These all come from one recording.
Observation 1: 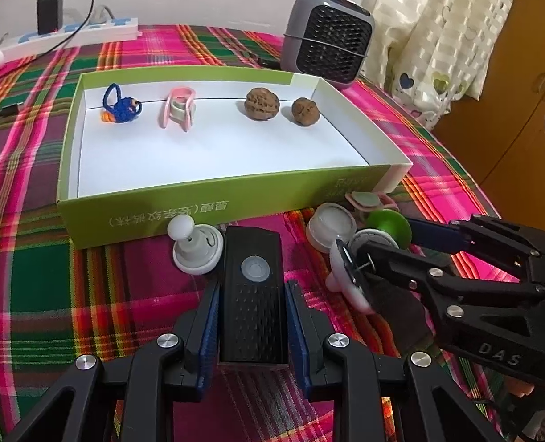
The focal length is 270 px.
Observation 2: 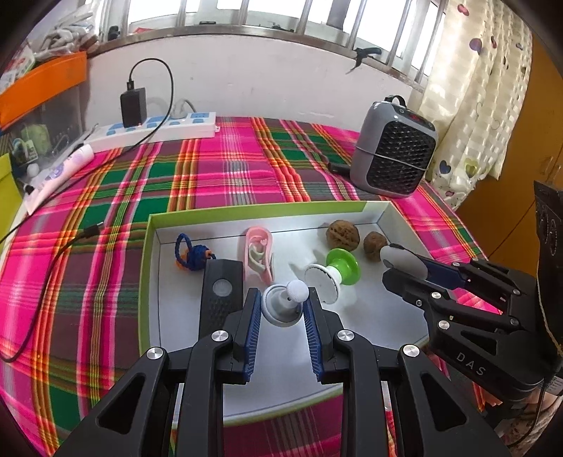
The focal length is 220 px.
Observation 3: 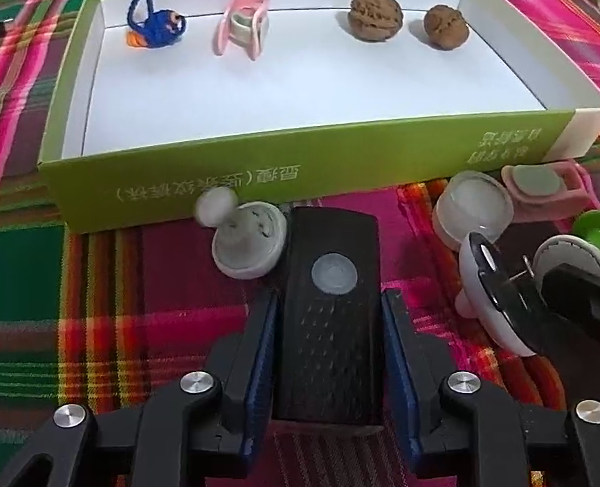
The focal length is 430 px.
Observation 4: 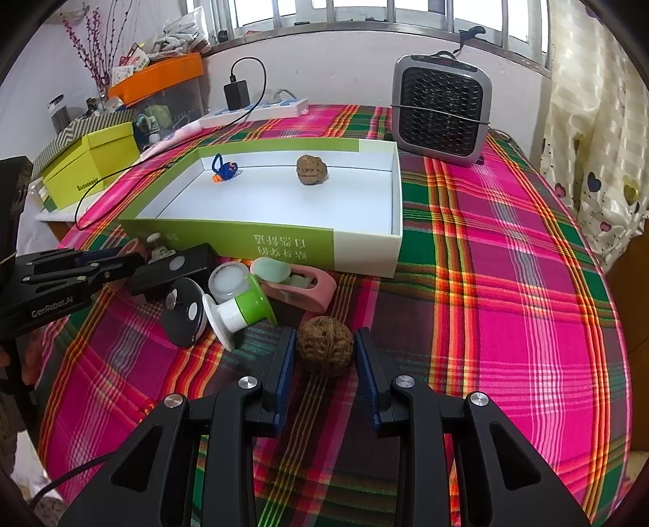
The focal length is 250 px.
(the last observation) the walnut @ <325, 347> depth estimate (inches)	4
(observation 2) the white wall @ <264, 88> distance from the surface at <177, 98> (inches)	8
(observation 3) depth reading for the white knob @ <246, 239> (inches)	5
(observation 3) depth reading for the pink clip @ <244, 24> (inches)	8
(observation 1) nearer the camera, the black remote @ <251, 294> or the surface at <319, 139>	black remote @ <251, 294>
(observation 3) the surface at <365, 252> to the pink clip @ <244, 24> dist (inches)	6
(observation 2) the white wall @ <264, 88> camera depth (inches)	17
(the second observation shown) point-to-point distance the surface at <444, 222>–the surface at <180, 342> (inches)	16
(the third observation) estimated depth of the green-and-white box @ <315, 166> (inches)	5
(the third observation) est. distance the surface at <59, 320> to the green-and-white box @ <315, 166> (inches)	4
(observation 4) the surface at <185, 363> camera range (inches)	5
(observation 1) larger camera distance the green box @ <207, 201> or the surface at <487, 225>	surface at <487, 225>
